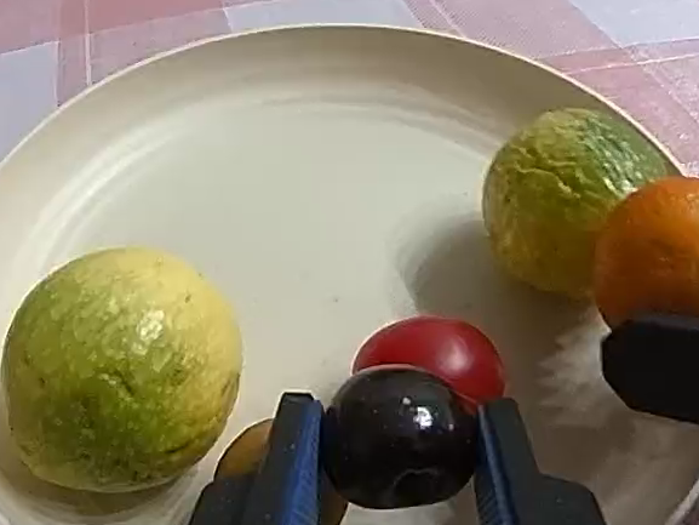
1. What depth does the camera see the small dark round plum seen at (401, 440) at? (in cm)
About 11.2 centimetres
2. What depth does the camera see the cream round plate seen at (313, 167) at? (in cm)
About 22.1 centimetres
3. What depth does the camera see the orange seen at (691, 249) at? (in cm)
About 12.5 centimetres
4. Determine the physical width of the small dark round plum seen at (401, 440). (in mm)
About 25 millimetres
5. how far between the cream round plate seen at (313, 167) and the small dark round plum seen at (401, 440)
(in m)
About 0.122 metres
